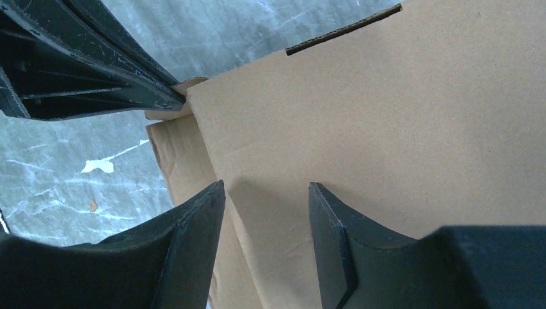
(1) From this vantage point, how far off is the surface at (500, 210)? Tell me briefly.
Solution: Depth: 13.4 cm.
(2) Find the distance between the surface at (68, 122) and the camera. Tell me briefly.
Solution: I'd say 24.5 cm.
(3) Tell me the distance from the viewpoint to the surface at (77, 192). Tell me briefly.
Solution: 25.0 cm from the camera.
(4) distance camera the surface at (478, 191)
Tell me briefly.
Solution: Roughly 13.5 cm.
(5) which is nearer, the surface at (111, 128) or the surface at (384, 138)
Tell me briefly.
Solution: The surface at (384, 138), by the look of it.
